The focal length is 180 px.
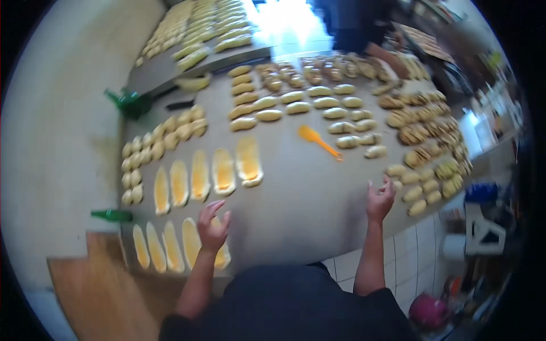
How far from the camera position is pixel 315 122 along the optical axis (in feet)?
2.03

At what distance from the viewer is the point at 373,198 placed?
1.312ft

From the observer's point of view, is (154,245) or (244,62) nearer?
(154,245)

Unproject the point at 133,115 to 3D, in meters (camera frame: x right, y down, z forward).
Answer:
(-0.737, -0.323, 0.754)

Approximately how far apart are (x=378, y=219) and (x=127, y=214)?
101.1cm

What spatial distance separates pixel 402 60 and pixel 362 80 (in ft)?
1.25

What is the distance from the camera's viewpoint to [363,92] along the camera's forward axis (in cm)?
60.0

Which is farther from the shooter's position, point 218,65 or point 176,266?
point 218,65

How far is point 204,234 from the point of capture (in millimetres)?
410

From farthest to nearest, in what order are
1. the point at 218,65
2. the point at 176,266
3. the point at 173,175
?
1. the point at 218,65
2. the point at 173,175
3. the point at 176,266

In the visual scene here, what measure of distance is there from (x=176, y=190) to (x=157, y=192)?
0.11 meters

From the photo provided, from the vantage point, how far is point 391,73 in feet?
1.91

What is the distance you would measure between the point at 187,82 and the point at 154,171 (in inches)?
18.02

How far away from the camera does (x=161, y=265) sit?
0.56 metres

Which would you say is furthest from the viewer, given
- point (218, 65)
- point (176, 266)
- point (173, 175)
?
point (218, 65)

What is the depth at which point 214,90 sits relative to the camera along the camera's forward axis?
72.0cm

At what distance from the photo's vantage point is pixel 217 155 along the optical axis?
645 millimetres

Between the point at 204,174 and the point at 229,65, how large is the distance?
1.754 feet

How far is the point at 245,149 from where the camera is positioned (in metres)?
0.63

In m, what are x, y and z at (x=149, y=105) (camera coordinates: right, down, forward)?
(-0.622, -0.364, 0.757)

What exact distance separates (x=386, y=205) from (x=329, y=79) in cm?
55.1

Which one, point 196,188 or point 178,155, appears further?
point 178,155

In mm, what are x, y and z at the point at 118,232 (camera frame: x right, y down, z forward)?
(-743, 310, 621)
